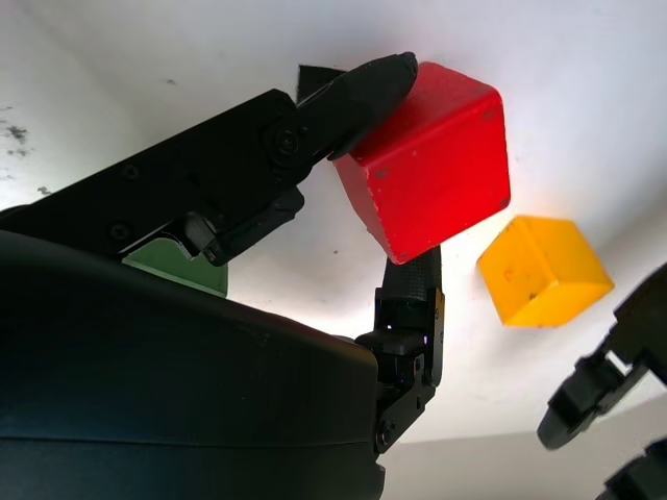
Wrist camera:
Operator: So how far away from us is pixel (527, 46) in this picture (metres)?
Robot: Around 0.16 metres
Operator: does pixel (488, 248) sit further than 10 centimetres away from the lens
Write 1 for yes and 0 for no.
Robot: 1
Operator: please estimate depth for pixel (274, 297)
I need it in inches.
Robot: Around 11 inches
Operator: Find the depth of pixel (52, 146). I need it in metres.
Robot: Around 0.16 metres
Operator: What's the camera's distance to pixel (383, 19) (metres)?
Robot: Around 0.14 metres
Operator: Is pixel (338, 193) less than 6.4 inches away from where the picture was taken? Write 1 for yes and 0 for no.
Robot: 0
